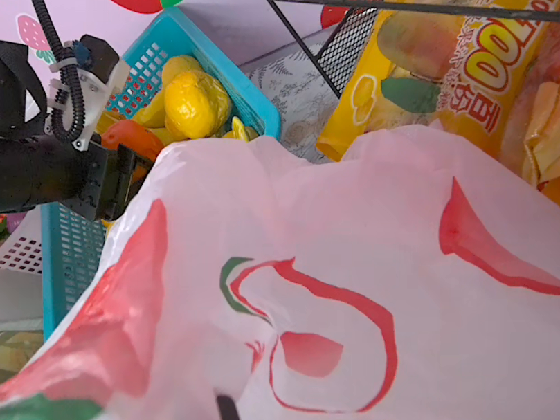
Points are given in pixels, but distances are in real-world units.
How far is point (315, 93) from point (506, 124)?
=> They're about 271 mm apart.
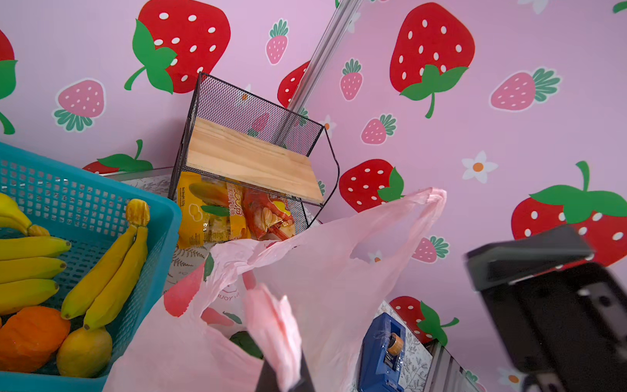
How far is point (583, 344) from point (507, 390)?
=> They're about 671 mm apart.
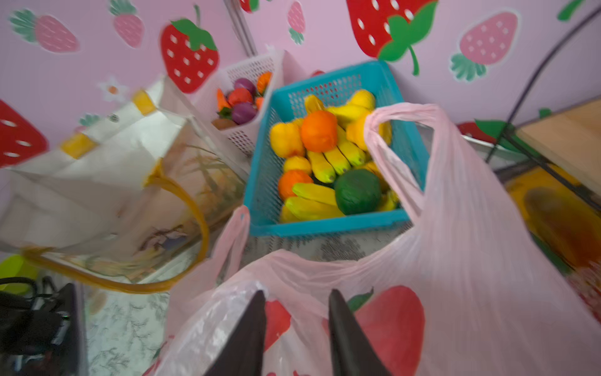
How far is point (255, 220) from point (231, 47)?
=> They're about 630 mm apart.
